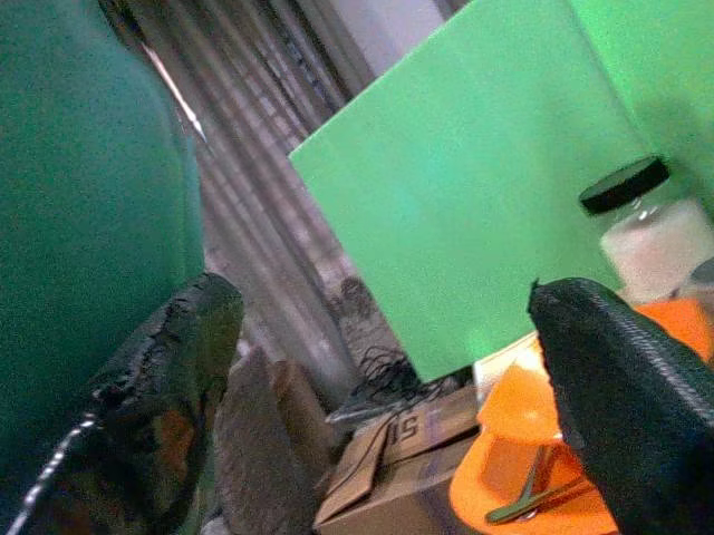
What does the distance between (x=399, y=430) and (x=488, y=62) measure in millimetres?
858

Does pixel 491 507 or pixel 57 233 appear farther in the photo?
pixel 491 507

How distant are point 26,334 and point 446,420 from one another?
106.6cm

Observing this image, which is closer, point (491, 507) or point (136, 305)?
point (136, 305)

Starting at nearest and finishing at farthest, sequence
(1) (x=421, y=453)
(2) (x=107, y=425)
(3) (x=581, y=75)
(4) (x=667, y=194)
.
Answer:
(2) (x=107, y=425) → (4) (x=667, y=194) → (3) (x=581, y=75) → (1) (x=421, y=453)

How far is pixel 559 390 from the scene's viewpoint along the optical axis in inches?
3.51

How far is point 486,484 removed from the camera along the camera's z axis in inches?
16.43

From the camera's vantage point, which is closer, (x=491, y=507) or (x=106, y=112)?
(x=106, y=112)

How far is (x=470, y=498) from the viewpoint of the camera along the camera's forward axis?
1.337 ft

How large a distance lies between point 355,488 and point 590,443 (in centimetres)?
99.0

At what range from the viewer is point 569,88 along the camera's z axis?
612mm

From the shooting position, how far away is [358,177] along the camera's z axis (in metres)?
0.76

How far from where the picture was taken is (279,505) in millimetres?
1143

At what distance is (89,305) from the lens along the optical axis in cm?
7.6

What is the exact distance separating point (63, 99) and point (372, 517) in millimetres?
957

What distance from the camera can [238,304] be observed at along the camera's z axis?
0.09m

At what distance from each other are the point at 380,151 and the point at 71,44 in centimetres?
67.3

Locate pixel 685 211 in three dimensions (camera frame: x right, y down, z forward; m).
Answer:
(0.365, -0.058, 0.498)

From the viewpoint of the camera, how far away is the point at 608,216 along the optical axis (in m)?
0.53

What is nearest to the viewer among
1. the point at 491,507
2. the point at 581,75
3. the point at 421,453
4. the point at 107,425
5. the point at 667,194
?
the point at 107,425

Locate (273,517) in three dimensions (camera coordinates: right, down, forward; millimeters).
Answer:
(-205, 632, 1118)

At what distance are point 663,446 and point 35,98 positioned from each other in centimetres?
11.3

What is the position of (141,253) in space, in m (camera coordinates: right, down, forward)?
(-0.042, -0.002, 0.088)
